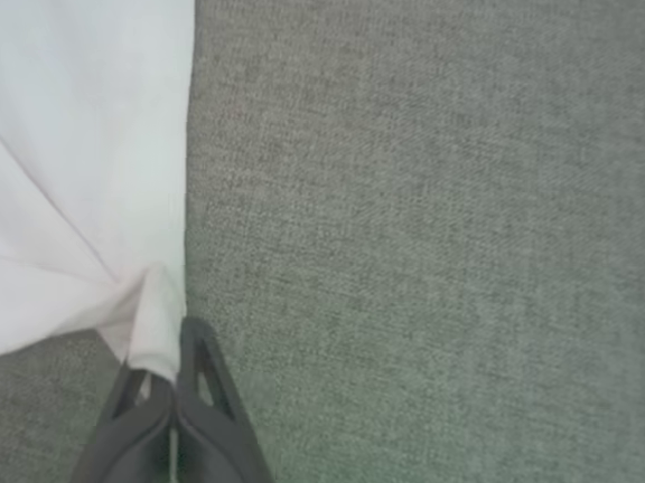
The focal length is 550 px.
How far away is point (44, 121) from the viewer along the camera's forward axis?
0.12 meters

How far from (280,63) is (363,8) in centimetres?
2.7

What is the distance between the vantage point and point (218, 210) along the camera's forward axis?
127mm

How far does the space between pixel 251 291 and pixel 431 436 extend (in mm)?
47

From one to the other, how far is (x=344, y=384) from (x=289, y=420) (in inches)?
0.55

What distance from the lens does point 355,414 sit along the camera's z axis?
0.398 feet

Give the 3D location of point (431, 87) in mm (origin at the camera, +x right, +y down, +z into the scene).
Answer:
(26, -38, 148)

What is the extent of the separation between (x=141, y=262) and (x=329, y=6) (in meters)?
0.08

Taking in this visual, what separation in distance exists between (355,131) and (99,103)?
2.41 inches

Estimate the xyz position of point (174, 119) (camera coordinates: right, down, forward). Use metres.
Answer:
(-0.033, -0.028, 0.123)

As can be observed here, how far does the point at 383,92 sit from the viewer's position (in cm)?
14.5

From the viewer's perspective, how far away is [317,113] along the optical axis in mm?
139

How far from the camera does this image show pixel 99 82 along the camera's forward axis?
0.12 meters

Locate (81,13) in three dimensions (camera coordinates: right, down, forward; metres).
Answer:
(-0.057, -0.056, 0.125)

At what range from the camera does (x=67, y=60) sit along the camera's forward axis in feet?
0.40

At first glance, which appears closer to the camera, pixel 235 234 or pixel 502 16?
pixel 235 234

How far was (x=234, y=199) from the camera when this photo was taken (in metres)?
0.13

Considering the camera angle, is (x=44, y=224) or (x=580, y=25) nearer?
(x=44, y=224)

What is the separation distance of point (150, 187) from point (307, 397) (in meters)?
0.06

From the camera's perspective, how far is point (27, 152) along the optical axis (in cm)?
11.2
